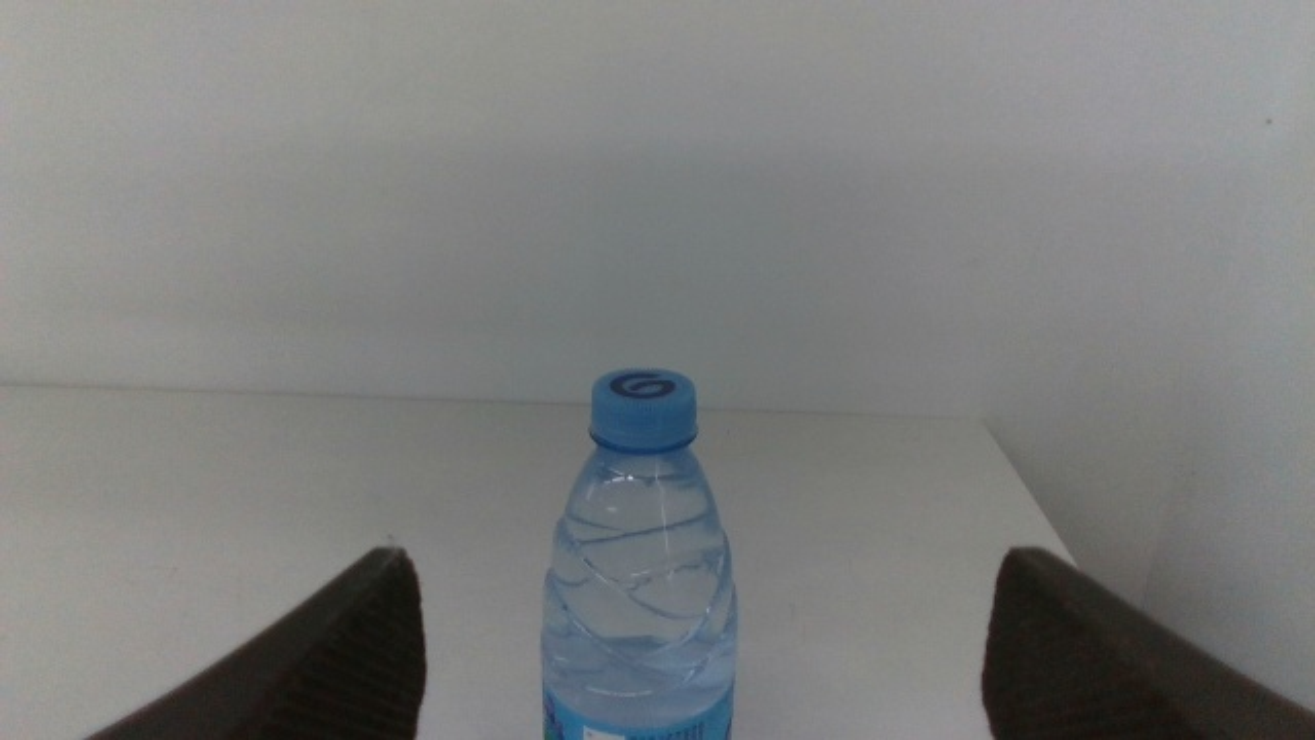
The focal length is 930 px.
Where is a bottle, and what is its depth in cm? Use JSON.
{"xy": [637, 640], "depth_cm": 27.1}
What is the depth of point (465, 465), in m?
0.566
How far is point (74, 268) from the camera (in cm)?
64.6
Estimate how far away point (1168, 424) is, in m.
0.649
